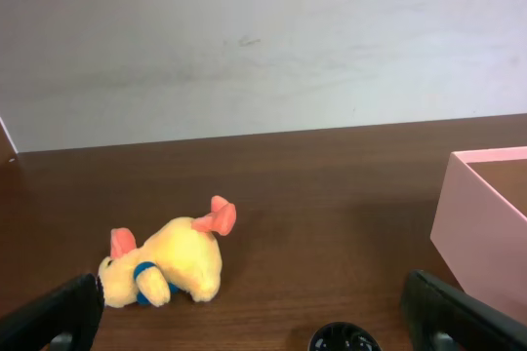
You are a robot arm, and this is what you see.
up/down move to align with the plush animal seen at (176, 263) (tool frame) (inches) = 4.8 down
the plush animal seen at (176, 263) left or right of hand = left
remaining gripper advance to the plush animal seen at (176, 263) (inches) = 5.8
